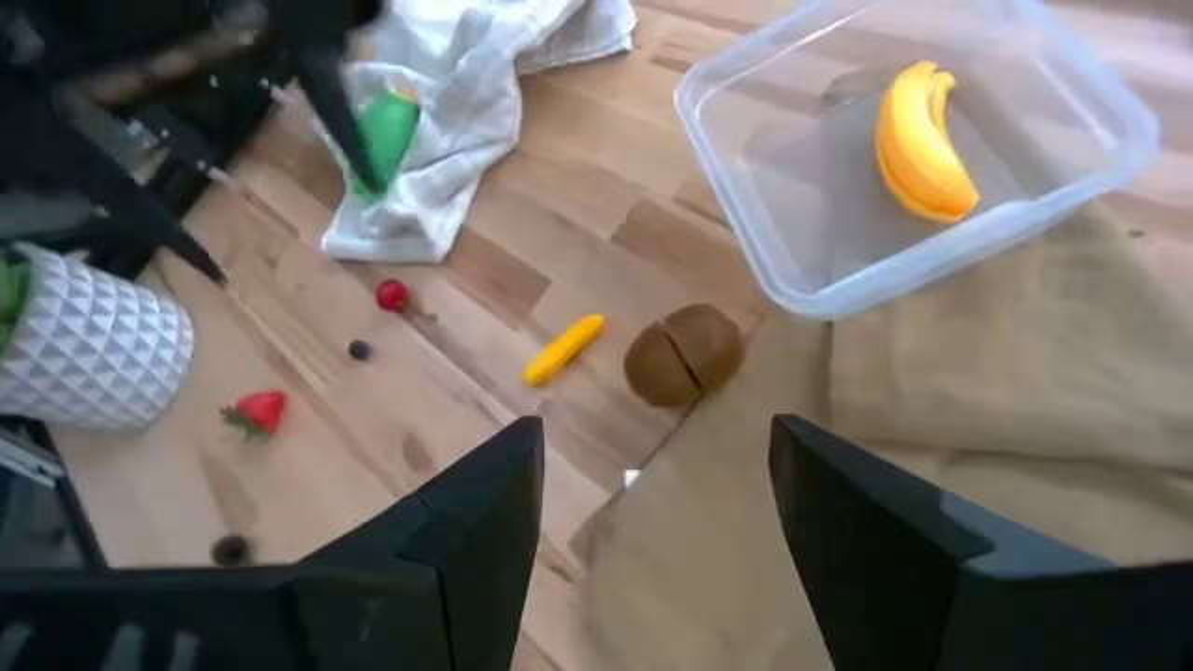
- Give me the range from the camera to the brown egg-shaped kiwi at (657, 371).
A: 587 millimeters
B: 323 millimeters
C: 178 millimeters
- B
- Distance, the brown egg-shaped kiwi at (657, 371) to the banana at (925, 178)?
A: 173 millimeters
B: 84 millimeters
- A
